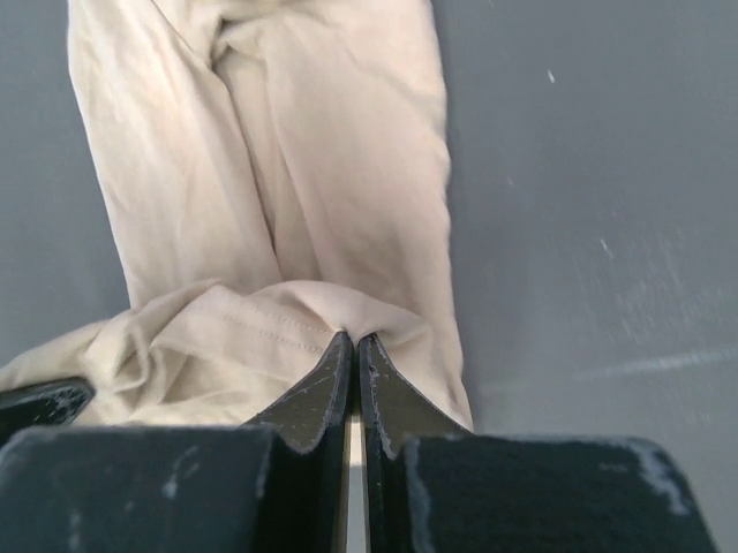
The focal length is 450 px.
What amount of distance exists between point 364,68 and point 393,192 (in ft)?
0.214

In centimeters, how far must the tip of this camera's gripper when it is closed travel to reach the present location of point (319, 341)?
1.6

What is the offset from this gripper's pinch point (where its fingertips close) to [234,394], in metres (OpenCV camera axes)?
(-0.054, 0.029, 0.044)

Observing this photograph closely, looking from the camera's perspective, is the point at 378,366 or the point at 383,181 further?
the point at 383,181

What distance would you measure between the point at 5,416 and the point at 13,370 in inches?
0.87

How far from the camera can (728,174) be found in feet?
0.647

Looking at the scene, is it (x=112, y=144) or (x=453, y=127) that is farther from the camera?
(x=112, y=144)

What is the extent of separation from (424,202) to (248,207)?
99 mm

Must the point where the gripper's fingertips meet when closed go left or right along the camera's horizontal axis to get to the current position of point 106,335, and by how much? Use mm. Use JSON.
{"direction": "left", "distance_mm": 117}

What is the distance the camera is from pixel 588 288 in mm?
217

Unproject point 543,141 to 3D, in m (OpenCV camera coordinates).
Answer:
(0.084, -0.067, 0.217)

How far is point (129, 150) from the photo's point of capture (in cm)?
27.5

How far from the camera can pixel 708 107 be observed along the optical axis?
0.197 m

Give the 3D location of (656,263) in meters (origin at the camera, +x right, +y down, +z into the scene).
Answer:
(0.134, -0.008, 0.208)

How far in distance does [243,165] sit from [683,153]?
0.217 metres

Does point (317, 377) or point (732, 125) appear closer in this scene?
point (317, 377)

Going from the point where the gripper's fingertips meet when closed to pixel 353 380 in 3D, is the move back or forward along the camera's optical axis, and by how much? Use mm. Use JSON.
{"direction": "back", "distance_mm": 41}

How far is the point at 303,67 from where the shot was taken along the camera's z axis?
0.238 metres

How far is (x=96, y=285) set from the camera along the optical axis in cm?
30.3

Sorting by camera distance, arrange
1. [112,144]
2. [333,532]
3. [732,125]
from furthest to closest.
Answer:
[112,144]
[732,125]
[333,532]

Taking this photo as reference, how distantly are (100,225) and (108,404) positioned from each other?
0.138 metres

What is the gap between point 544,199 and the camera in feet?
0.720

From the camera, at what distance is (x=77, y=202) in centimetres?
30.1

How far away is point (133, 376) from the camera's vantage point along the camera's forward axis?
206mm

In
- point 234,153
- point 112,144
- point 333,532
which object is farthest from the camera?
point 112,144

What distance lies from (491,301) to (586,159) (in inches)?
3.19

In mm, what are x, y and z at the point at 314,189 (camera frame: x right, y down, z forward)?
(-29, -49, 243)
